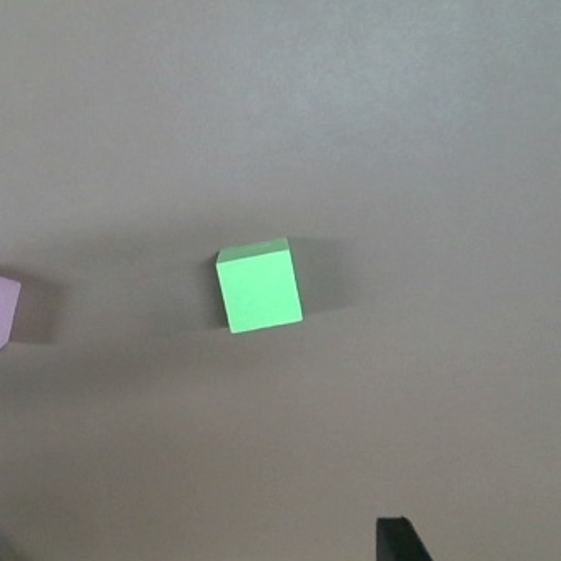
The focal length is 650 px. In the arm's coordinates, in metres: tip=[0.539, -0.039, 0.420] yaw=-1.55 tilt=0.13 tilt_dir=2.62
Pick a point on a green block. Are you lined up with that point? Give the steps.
Green block: pixel (258, 290)
Where the gripper would land: (243, 267)
Error right in the picture ≈ 0.013 m
Error up in the picture ≈ -0.019 m
Picture right, in the arm's axes = (cos(yaw), sin(yaw)) = (cos(-1.55), sin(-1.55)) = (0.021, -1.000)
Picture up, in the arm's axes = (-sin(yaw), cos(yaw)) = (1.000, 0.021)
Move = error right × picture right + error up × picture up = 0.013 × (0.021, -1.000) + (-0.019) × (1.000, 0.021) = (-0.019, -0.013) m
New position = tip + move = (0.539, -0.039) + (-0.019, -0.013) = (0.520, -0.052) m
Distance to move = √((-0.019)² + (-0.013)²) = 0.023 m
Lined up (within 0.02 m)? 0.023 ≥ 0.02, so no
